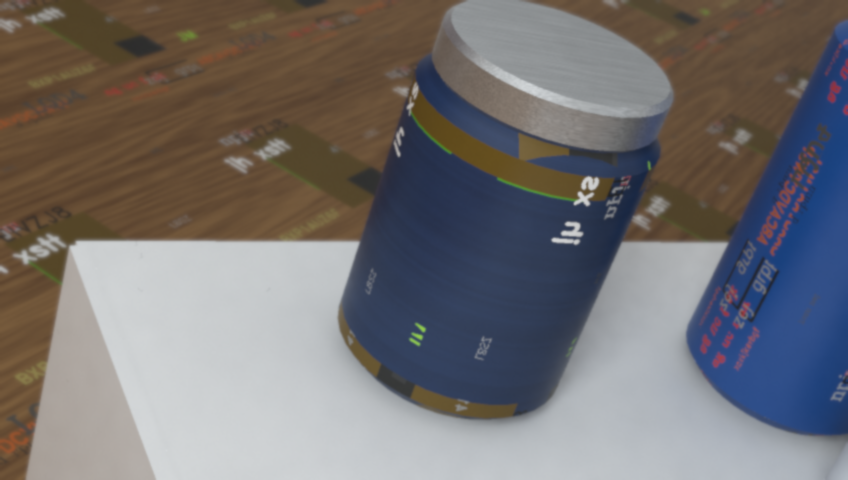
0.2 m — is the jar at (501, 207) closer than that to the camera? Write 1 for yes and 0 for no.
0
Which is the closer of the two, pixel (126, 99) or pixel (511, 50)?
pixel (511, 50)
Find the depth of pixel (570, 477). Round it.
0.41 m
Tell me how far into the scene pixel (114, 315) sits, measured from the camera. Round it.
0.41 m
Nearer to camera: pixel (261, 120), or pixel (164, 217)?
pixel (164, 217)
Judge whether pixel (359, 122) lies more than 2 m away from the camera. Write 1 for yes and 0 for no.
0
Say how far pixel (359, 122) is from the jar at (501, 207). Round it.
0.92 m
